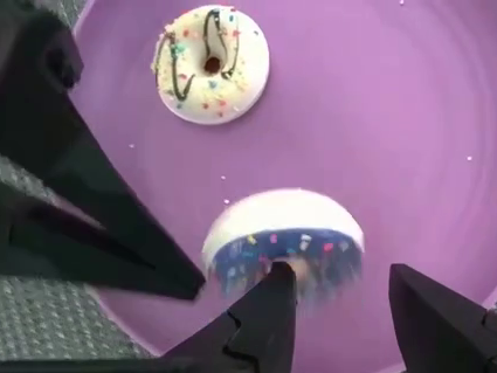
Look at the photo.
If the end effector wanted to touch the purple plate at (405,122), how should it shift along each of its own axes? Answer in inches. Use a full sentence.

In the end effector's own frame, reaching the purple plate at (405,122) takes a move of 1.1 inches right, 1.5 inches up and 2.2 inches forward.

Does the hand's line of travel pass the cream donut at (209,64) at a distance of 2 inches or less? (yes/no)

No.

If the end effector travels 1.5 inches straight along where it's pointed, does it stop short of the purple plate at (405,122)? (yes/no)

Yes.

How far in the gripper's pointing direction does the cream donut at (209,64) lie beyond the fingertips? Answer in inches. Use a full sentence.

Along the tool axis, the cream donut at (209,64) sits beyond the tool tip by 2.7 inches.

